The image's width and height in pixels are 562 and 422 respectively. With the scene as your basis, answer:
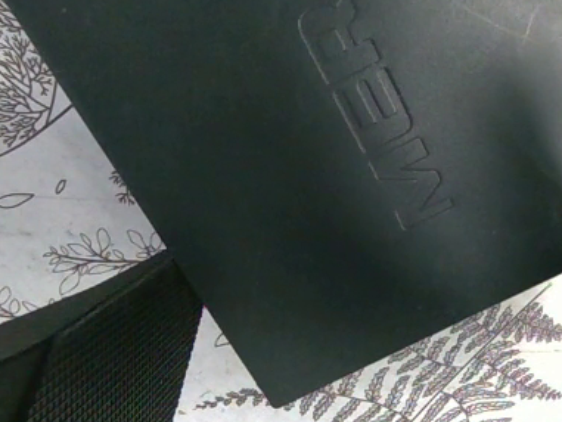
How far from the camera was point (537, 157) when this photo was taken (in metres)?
0.12

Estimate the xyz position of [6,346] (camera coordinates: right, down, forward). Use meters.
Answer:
(-0.035, 0.017, 0.092)

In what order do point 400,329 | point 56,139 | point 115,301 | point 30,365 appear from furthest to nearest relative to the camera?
point 56,139 → point 400,329 → point 115,301 → point 30,365

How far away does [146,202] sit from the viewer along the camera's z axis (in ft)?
0.42

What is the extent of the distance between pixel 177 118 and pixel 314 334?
2.04 inches

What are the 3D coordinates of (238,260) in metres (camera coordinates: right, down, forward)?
(-0.008, 0.010, 0.132)

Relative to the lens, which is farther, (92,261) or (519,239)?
(92,261)

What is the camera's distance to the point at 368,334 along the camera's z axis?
0.13 metres

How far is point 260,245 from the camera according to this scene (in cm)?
13.0

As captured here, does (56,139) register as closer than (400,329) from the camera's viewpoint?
No

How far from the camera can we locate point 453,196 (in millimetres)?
123

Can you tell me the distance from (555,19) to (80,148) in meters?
0.11

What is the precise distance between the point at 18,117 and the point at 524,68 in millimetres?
110

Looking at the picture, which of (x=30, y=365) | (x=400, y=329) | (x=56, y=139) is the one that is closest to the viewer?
(x=30, y=365)

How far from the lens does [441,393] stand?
0.17 meters

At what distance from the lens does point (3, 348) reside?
0.09 metres

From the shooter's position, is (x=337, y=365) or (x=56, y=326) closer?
(x=56, y=326)

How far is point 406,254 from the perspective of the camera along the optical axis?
12.8 centimetres

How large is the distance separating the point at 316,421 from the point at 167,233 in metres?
0.07

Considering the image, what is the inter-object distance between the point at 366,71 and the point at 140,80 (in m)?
0.04

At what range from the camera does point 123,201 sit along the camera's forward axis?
0.16 metres

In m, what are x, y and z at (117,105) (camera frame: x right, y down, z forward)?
(-0.029, -0.020, 0.123)

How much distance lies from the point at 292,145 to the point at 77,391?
0.05m
